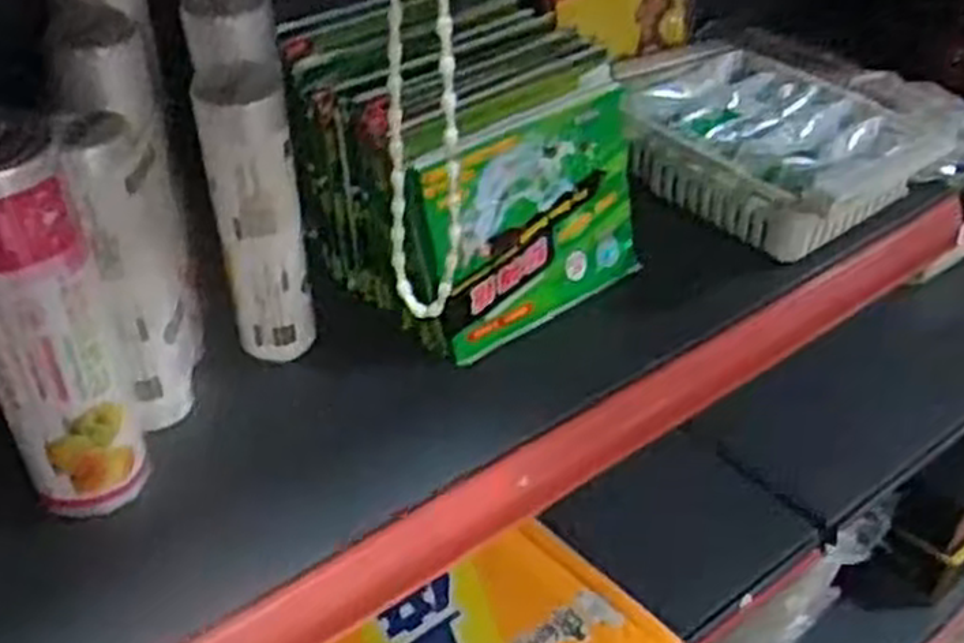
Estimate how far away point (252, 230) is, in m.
0.559
